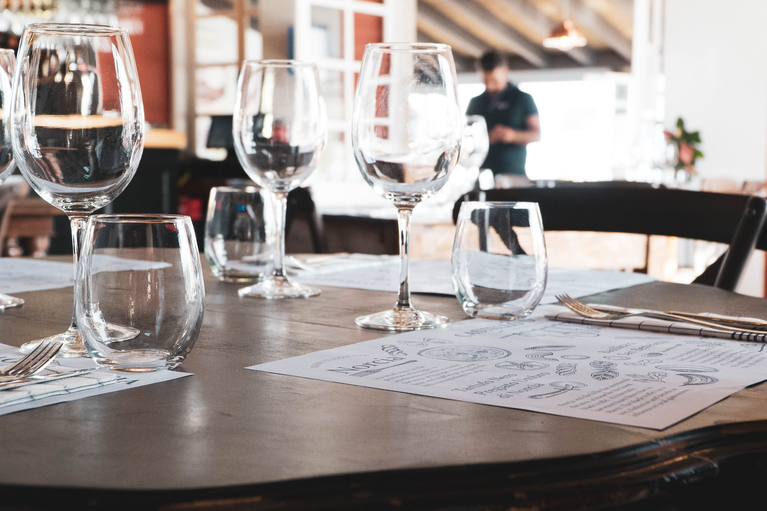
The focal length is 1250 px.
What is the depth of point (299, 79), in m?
1.134
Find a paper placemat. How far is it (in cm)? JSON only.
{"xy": [442, 277], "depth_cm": 124.2}
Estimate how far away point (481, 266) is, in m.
0.958
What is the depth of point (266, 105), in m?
1.122
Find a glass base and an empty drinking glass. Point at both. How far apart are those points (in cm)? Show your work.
Glass base: pixel (77, 343), depth ≈ 84.1 cm
Empty drinking glass: pixel (406, 146), depth ≈ 94.1 cm
Gap in the image plane ≈ 26.3 cm
Depth gap = 94.1 - 84.1 = 10.0 cm
Total distance = sqrt(gap in the image plane^2 + depth gap^2) = sqrt(26.3^2 + 10.0^2) = 28.1 cm
